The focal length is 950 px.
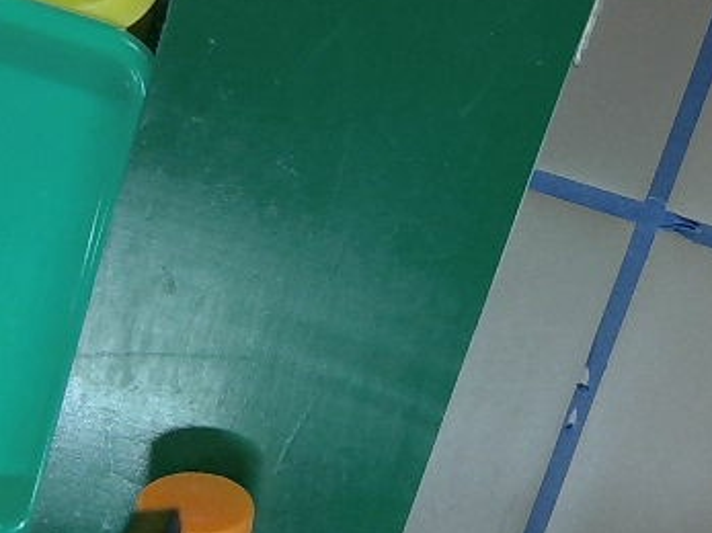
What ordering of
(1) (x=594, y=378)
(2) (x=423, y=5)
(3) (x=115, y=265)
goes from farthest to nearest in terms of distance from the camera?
(1) (x=594, y=378) → (3) (x=115, y=265) → (2) (x=423, y=5)

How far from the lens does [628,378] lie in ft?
1.519

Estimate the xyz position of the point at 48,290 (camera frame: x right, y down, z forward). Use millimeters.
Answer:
(-144, 11, 454)

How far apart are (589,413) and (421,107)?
0.195 metres

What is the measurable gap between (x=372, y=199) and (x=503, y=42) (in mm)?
78

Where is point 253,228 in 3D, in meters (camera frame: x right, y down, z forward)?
(-0.040, -0.015, 0.373)

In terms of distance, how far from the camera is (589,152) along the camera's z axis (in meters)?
0.432

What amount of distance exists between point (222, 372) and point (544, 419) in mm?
169

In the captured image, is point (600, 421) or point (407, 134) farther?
point (600, 421)

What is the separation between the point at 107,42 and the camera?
0.392 metres

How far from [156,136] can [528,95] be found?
0.142 meters

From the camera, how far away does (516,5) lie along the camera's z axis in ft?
1.128

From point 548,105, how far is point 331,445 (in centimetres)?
16.3

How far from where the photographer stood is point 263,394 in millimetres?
392

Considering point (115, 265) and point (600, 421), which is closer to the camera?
point (115, 265)

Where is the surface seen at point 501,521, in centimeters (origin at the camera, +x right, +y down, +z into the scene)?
(7.3, 12.7, 48.6)

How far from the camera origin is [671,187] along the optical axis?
435 millimetres

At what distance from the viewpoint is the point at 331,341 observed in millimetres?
384

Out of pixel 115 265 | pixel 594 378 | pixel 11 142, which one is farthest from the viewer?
pixel 594 378

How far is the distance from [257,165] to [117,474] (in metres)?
0.143

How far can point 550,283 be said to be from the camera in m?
0.450

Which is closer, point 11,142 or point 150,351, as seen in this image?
point 150,351

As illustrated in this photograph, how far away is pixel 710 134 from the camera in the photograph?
42.8 cm
